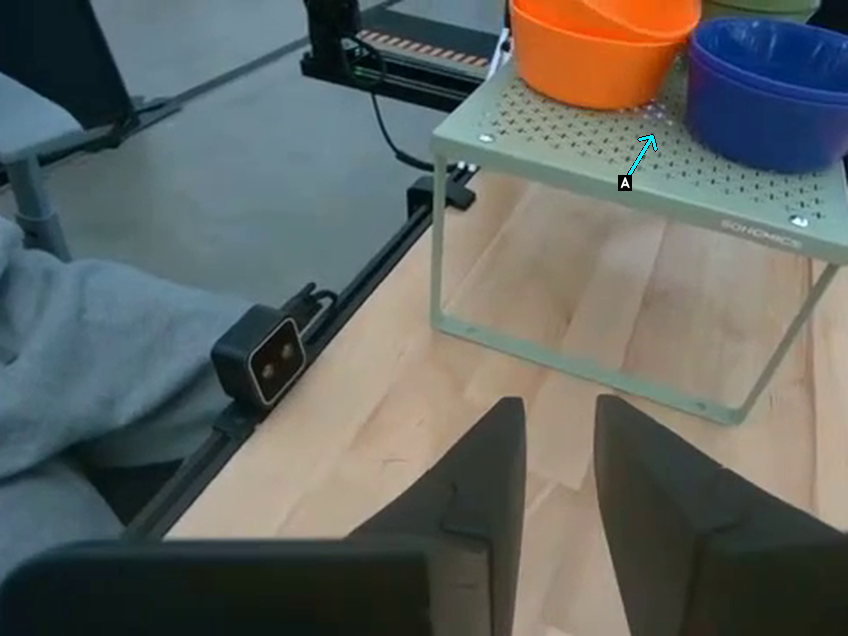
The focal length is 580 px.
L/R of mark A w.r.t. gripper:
right
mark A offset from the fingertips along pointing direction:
0.272m
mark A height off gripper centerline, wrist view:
up: 0.040m
